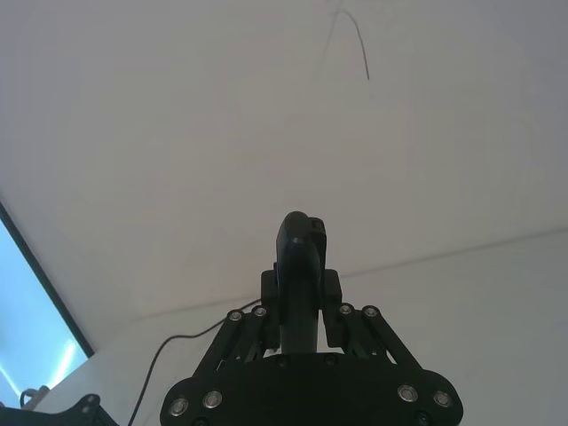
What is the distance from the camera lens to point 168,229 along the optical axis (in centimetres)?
77.5

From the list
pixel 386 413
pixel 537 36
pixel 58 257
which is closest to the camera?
pixel 386 413

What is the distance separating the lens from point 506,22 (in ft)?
1.56

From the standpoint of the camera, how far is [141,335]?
2.462 feet

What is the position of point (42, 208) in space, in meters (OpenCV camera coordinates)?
(-0.610, -0.012, 0.864)

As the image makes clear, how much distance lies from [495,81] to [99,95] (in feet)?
2.33

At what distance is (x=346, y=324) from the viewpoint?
14.5 centimetres

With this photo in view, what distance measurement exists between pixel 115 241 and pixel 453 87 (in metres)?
0.78

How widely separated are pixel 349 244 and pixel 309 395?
575 mm

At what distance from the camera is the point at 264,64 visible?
0.58 metres

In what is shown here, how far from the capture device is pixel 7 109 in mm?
773

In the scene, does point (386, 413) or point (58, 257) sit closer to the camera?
point (386, 413)

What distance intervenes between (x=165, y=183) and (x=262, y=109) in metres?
0.27

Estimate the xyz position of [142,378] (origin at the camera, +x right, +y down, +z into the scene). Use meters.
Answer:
(-0.240, 0.278, 0.579)

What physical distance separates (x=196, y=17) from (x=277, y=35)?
14.5 centimetres

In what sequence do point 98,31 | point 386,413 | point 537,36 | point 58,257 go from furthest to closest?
point 58,257, point 98,31, point 537,36, point 386,413

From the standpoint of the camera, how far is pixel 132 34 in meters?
0.63

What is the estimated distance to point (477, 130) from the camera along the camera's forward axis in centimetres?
53.5

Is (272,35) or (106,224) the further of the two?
(106,224)

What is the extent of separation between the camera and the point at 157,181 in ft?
2.41

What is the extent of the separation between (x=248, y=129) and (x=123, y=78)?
0.27m

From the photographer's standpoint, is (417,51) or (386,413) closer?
(386,413)

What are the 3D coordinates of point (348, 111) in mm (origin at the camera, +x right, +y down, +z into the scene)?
(104, -168, 577)
